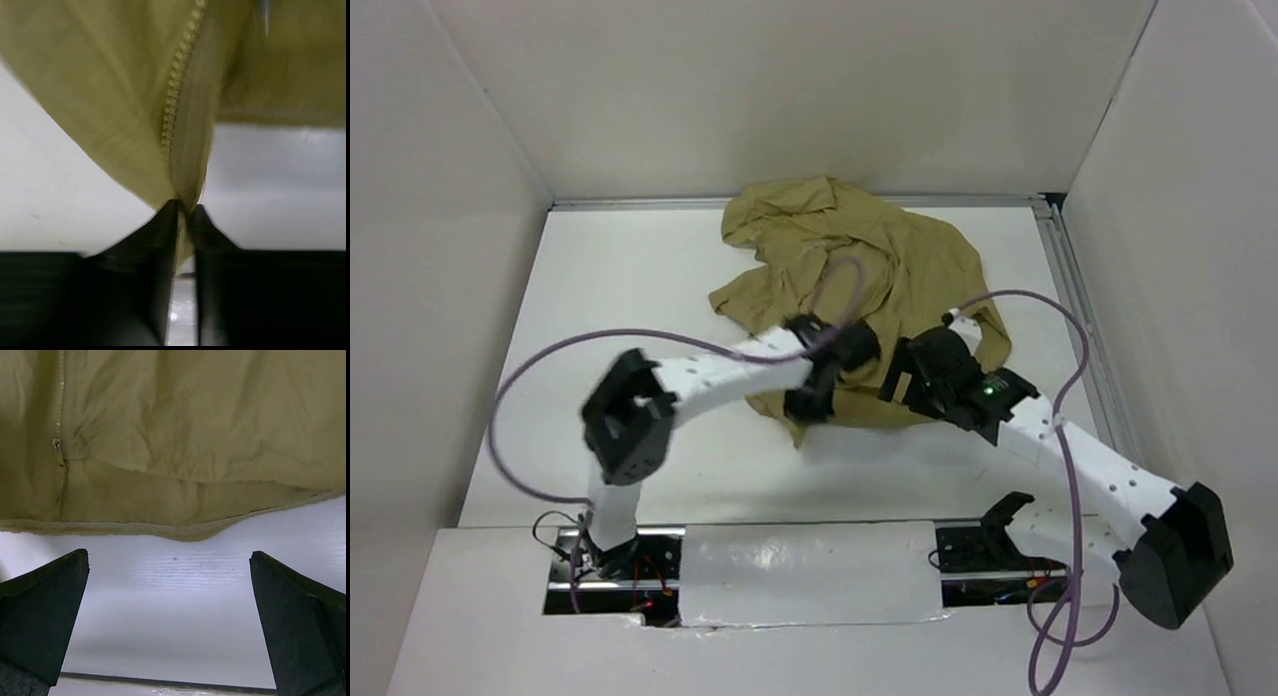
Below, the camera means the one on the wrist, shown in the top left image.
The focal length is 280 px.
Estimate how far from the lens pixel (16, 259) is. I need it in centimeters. 3.5
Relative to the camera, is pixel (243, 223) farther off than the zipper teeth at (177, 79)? yes
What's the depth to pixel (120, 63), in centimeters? 17.6
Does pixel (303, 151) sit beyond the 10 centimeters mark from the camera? yes
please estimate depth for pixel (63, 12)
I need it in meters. 0.170
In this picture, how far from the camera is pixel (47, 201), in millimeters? 277
